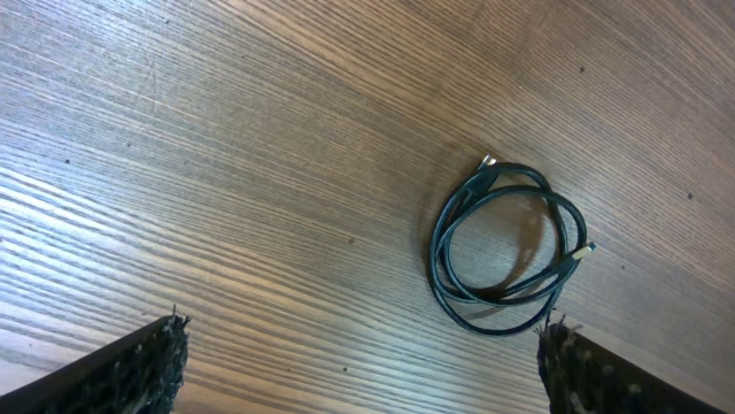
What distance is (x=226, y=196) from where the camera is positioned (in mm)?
219

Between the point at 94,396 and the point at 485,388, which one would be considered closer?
the point at 94,396

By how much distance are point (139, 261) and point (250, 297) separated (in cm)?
7.0

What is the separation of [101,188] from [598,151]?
319 millimetres

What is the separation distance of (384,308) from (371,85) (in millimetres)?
155

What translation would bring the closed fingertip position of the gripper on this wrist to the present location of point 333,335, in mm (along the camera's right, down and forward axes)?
(-24, 59, 176)

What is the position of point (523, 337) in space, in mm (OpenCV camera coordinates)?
(131, 110, 314)

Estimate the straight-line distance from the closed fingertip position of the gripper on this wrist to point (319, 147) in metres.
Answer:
0.146

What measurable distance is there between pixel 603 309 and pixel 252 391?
0.986 ft

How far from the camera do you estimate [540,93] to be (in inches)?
9.41

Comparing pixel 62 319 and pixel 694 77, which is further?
pixel 694 77

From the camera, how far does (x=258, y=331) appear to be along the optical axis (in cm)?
25.7

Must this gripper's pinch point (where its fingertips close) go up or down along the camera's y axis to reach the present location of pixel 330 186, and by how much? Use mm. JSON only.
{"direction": "up", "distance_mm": 47}

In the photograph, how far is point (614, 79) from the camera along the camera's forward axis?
0.247 meters

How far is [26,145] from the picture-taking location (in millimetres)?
188

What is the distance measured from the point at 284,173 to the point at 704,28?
29.4 centimetres

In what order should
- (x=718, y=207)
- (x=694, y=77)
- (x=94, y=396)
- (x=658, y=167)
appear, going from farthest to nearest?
1. (x=718, y=207)
2. (x=658, y=167)
3. (x=694, y=77)
4. (x=94, y=396)

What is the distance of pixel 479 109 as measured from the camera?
234 mm

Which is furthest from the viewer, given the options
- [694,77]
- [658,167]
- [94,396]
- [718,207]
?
[718,207]

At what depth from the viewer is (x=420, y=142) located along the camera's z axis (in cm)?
23.3

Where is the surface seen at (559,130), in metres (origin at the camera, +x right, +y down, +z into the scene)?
(0.130, -0.053, 0.251)

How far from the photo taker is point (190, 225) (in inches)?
8.69

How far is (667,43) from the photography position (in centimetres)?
24.5

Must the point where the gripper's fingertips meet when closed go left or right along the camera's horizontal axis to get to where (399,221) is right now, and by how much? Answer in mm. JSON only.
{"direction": "right", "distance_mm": 21}

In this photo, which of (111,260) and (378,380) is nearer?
(111,260)

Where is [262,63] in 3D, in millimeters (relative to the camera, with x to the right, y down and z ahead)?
(-57, -77, 199)

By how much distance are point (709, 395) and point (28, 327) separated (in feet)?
2.051
